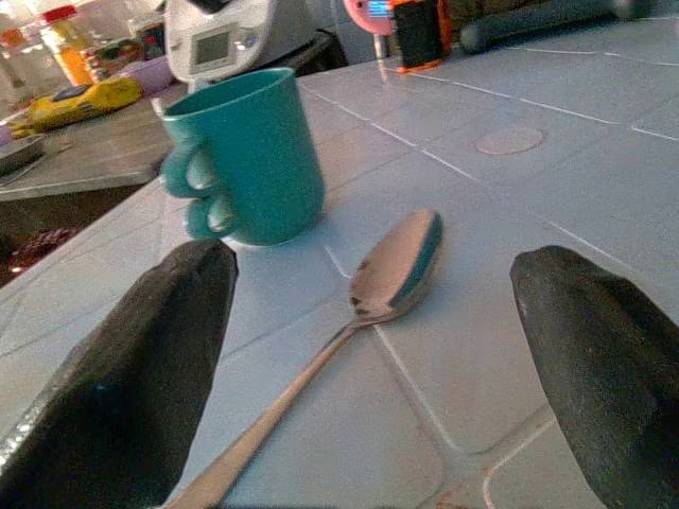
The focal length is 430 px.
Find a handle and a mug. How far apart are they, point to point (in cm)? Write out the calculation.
Handle: at (189, 156), depth ~ 21.4 cm
Mug: at (241, 158), depth ~ 22.6 cm
Gap in the image plane ~ 2.3 cm
Depth gap = 22.6 - 21.4 = 1.2 cm
Total distance = sqrt(gap in the image plane**2 + depth gap**2) = sqrt(2.3**2 + 1.2**2) = 2.6 cm
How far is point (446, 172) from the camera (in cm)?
29.6
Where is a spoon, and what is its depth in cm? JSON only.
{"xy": [389, 280], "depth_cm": 19.2}
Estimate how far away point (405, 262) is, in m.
0.20
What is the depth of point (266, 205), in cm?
24.6
